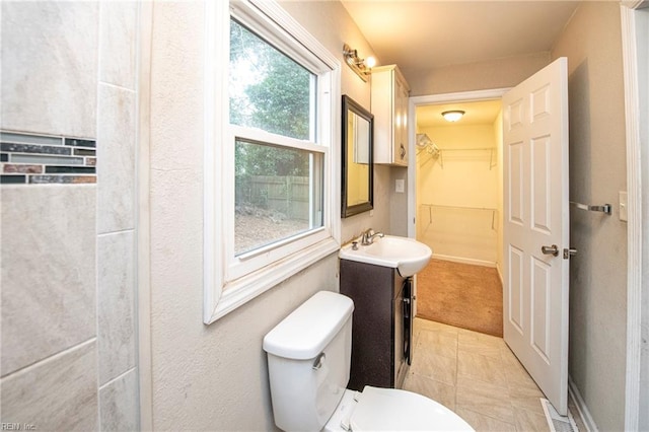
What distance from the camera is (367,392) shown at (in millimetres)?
1228

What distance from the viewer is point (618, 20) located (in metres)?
1.27

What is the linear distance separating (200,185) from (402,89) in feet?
6.89

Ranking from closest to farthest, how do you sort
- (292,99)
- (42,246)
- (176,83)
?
(42,246), (176,83), (292,99)

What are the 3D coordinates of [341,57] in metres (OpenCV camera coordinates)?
(0.10, -0.92, 1.66)

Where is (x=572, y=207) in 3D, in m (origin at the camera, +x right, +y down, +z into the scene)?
(1.58, -0.05, 1.83)

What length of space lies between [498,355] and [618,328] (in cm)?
106

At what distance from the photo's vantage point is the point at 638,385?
115cm

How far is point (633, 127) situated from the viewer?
45.6 inches

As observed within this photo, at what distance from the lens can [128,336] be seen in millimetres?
590

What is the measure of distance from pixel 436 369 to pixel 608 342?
3.31 ft

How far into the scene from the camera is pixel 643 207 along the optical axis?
1123 mm

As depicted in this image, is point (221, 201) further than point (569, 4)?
No

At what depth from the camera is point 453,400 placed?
176 cm

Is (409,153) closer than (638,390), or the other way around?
(638,390)

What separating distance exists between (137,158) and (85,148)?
9 centimetres

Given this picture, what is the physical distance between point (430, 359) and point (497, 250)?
296 centimetres

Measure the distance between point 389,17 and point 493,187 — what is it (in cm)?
366

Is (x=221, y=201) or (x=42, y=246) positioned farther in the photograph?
(x=221, y=201)

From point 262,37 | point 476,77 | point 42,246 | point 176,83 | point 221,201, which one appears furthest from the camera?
point 476,77

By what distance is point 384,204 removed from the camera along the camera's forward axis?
2.61 metres

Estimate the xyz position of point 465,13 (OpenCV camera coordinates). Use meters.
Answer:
(0.88, -1.25, 1.78)

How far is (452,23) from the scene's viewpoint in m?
1.89
